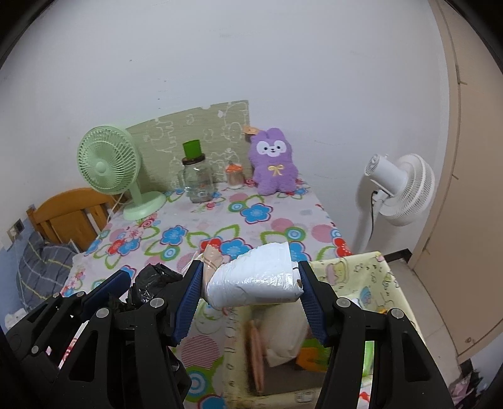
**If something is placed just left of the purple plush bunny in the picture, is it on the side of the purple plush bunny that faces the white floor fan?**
No

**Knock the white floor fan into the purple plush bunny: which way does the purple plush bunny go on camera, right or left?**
Left

